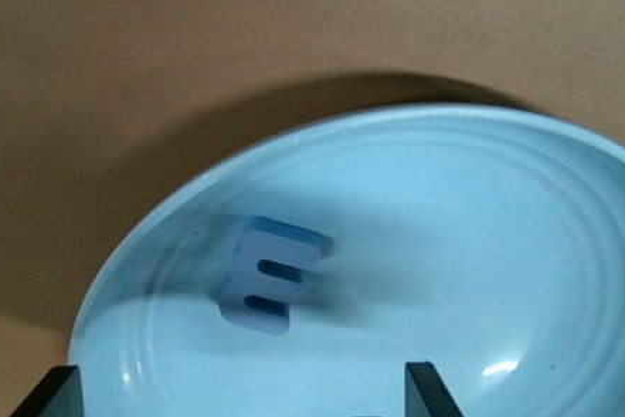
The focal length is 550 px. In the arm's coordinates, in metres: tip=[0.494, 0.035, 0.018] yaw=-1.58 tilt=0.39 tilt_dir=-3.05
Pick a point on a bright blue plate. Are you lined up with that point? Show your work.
Bright blue plate: at (506, 253)
Where the gripper would land: (244, 323)
Offset right in the image ≈ 0.084 m
Offset up in the image ≈ 0.024 m
Image right, in the arm's axes = (cos(yaw), sin(yaw)) = (cos(-1.58), sin(-1.58)) = (-0.009, -1.000)
Image up, in the arm's axes = (-sin(yaw), cos(yaw)) = (1.000, -0.009)
Move = offset right × image right + offset up × image up = 0.084 × (-0.009, -1.000) + 0.024 × (1.000, -0.009) = (0.023, -0.084) m
New position = tip + move = (0.494, 0.035) + (0.023, -0.084) = (0.517, -0.049) m
Distance to move = √(0.023² + (-0.084)²) = 0.087 m
Lined up (within 0.02 m)? 0.087 ≥ 0.02, so no
